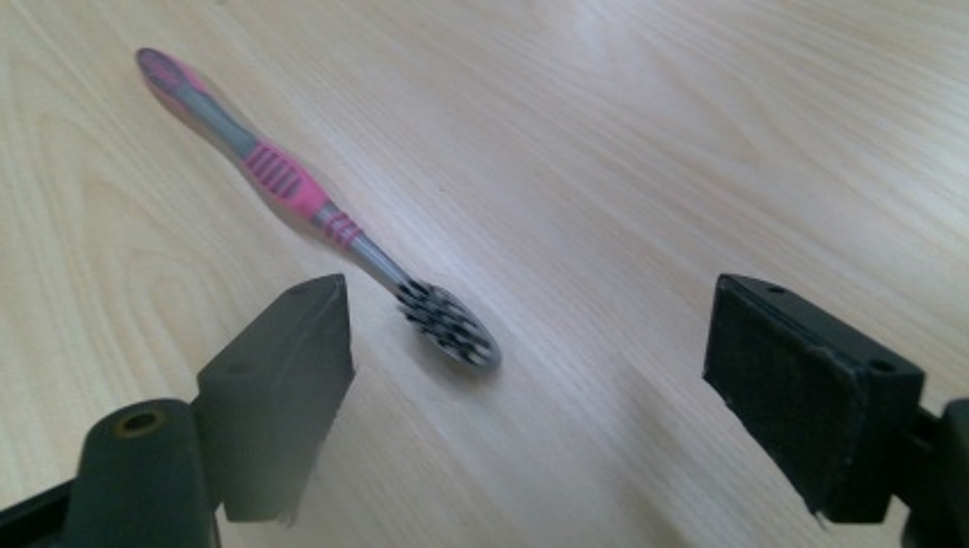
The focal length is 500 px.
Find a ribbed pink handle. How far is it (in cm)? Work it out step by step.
Position in the image: (277, 172)
Endpoints: (272, 195), (299, 165)
Apparent size = sqrt((299 - 272)^2 + (195 - 165)^2) = 40 px
Real size: about 1.3 cm
Depth = focal length * real size / apparent size = 500 * 1.3 / 40 = 16.2 cm
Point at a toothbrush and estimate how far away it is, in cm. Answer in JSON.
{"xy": [433, 309], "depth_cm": 13.4}
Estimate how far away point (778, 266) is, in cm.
14.6
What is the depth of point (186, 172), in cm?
16.7
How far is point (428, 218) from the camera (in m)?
0.156
